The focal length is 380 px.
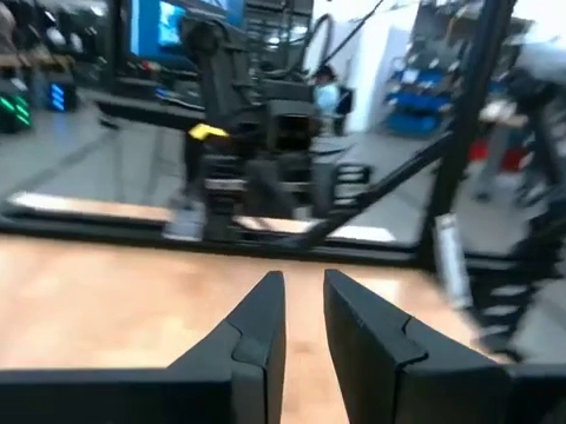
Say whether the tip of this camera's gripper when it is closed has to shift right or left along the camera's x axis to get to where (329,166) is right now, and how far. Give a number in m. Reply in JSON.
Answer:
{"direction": "right", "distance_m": 0.042}

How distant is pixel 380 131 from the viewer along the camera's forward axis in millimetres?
5396

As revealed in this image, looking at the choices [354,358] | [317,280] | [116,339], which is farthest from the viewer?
[317,280]

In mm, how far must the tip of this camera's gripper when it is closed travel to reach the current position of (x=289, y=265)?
505

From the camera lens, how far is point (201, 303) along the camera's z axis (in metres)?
0.480

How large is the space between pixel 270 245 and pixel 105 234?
26.0cm

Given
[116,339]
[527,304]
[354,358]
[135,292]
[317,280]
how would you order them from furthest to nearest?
[527,304] > [317,280] > [135,292] > [116,339] > [354,358]

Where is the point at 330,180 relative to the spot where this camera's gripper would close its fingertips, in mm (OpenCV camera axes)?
(42, -51, 273)

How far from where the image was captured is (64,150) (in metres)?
3.736

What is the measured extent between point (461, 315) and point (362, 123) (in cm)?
506.3

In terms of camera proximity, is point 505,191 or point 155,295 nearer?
point 155,295

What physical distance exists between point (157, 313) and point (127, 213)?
0.283 metres

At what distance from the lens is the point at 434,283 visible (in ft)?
2.087

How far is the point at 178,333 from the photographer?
0.419m

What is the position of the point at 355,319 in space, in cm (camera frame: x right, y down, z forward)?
(1.4, 2.2, 7.7)

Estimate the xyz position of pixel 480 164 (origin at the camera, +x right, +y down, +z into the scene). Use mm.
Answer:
(2329, -564, 4615)

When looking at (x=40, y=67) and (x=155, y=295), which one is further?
(x=40, y=67)

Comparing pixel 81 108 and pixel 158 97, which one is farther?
pixel 81 108

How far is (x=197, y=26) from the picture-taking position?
57.0 centimetres

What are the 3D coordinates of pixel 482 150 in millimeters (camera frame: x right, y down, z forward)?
(2361, -733, 4625)

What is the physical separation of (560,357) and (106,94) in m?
2.267

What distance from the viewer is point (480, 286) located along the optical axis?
2.290 feet

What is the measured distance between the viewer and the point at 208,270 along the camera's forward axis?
557 mm

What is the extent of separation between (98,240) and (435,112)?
17.875 feet

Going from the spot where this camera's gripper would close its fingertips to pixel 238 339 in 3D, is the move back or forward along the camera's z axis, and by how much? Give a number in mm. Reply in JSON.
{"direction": "back", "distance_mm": 44}

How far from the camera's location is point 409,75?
5.155 metres

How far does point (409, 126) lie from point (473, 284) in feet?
16.539
